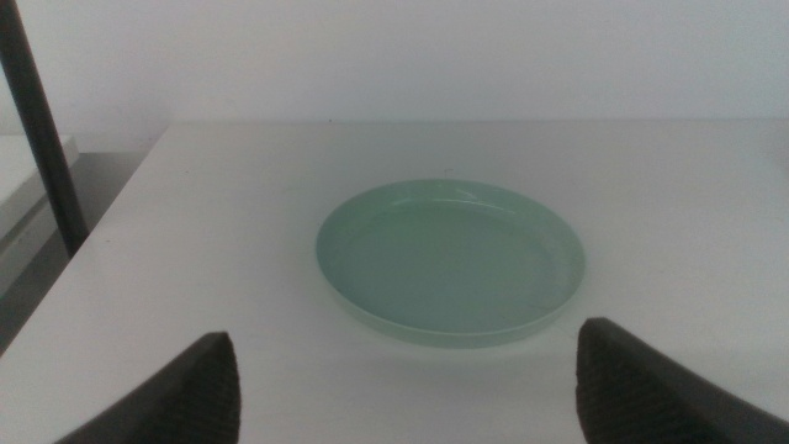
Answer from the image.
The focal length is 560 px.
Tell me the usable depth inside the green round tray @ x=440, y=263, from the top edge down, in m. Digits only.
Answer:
0.014
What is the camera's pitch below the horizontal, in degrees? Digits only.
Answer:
31
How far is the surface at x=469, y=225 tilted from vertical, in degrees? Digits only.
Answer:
89
